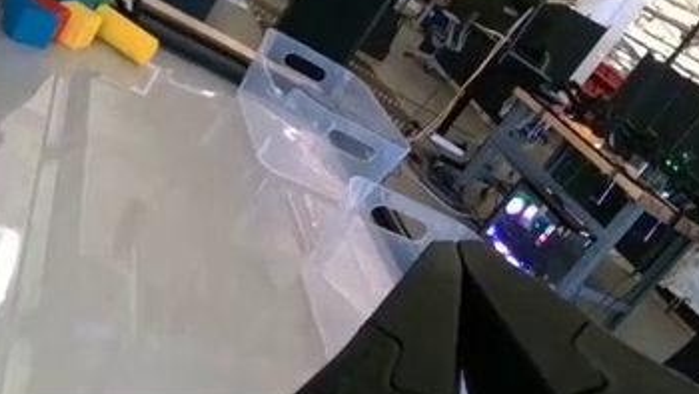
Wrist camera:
quick check: the spot at pixel x=570, y=33 or the spot at pixel x=394, y=55 closer to cam? The spot at pixel x=570, y=33
Need depth of the spot at pixel x=576, y=137 from the camera. 11.8 ft
Estimate the distance that separates the spot at pixel x=570, y=33 and the spot at pixel x=394, y=55. 4.8 ft
depth of the spot at pixel x=580, y=303 11.8 ft
Is the camera closer to the spot at pixel x=548, y=41 than to the spot at pixel x=666, y=179? No
please estimate depth for the spot at pixel x=468, y=75 14.6 ft
